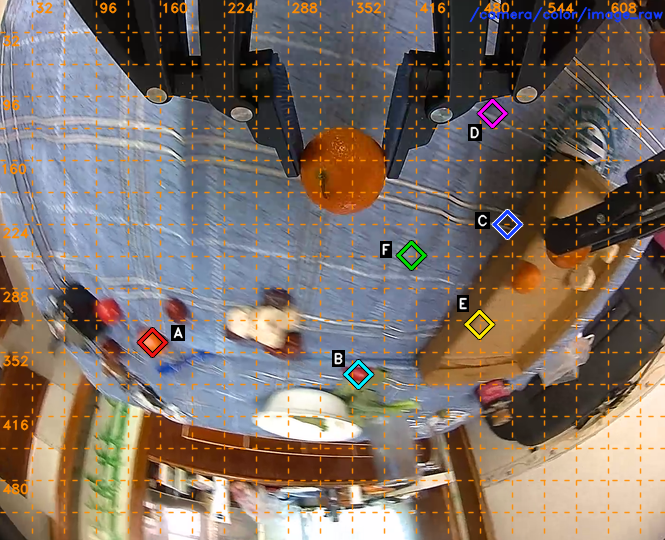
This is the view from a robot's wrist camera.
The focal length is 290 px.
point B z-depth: 33.3 centimetres
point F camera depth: 24.1 centimetres
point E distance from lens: 32.0 centimetres
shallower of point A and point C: point C
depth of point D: 15.9 centimetres
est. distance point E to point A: 39.4 centimetres
